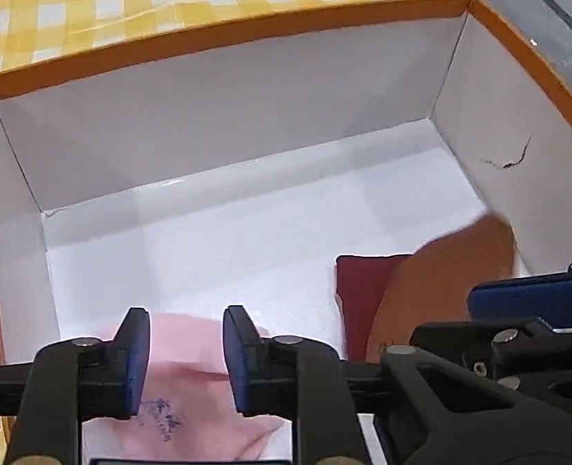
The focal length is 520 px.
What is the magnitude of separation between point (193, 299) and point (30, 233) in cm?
9.7

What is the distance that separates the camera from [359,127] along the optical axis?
0.357 metres

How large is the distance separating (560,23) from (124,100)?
145.5 centimetres

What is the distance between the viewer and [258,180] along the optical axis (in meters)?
0.333

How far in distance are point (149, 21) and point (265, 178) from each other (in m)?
0.195

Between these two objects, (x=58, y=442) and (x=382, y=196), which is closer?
(x=58, y=442)

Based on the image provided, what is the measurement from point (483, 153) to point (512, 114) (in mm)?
43

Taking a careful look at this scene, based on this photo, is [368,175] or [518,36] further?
[368,175]

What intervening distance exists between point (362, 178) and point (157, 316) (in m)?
0.164

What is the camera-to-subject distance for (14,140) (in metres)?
0.242

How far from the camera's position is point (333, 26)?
10.70 inches

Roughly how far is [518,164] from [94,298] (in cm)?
26.9

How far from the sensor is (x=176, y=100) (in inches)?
10.65

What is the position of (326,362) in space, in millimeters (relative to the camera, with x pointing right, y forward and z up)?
(8, 100, -25)

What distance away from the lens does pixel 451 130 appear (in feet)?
1.184

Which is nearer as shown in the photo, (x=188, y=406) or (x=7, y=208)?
(x=7, y=208)

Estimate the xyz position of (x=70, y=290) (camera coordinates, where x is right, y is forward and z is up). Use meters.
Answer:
(-0.121, 0.276, -0.034)

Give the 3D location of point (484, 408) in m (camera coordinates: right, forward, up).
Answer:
(0.036, 0.084, -0.031)

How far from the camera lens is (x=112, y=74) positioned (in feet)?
0.781

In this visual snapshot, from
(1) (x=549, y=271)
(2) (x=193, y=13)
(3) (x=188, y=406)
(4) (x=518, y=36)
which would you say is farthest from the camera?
(2) (x=193, y=13)

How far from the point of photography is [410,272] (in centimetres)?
30.2

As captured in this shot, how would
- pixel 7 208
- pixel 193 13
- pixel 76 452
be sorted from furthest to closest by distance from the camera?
pixel 193 13 → pixel 7 208 → pixel 76 452

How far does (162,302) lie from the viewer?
0.281 meters
